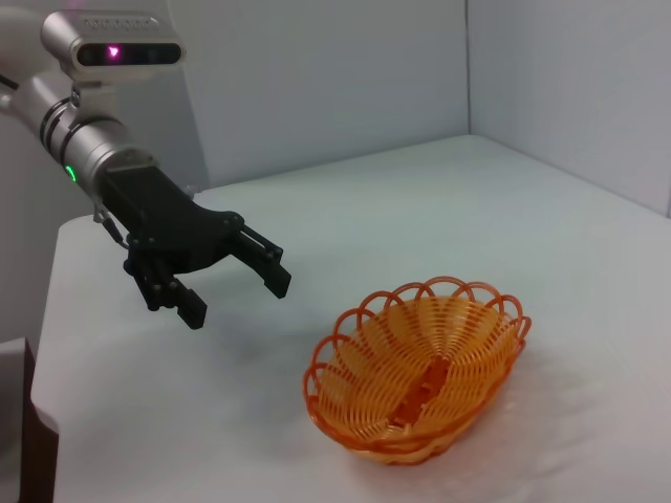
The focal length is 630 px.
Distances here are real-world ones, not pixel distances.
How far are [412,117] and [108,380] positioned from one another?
1.974 feet

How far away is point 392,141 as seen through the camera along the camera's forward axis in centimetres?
94.2

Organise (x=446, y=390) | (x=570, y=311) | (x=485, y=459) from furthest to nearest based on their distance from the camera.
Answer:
(x=570, y=311)
(x=446, y=390)
(x=485, y=459)

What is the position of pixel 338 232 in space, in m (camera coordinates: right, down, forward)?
(-0.005, -0.023, 0.700)

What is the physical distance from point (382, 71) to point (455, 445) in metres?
0.63

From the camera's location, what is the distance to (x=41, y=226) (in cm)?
108.8

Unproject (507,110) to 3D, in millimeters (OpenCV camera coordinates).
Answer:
(222, -191, 855)

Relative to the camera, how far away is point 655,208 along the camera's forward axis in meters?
0.65

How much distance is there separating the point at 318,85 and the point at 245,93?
10.0 cm

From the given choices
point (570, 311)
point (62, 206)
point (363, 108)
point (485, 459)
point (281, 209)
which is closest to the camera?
point (485, 459)

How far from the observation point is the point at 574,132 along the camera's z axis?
73.5cm

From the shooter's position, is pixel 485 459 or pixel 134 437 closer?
pixel 485 459

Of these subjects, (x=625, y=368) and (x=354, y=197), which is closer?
(x=625, y=368)

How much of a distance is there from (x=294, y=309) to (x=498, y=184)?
0.34 meters

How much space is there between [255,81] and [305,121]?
8.8 centimetres

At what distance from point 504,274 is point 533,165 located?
11.53 inches

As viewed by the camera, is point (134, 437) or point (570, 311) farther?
point (570, 311)

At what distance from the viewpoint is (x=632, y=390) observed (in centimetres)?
41.7

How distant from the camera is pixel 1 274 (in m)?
1.10

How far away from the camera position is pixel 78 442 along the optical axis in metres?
0.44

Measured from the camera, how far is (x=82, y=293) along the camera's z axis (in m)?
0.64

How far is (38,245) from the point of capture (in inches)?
43.35

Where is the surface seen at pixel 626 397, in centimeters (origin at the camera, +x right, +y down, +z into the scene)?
(18.2, 9.3, 41.1)
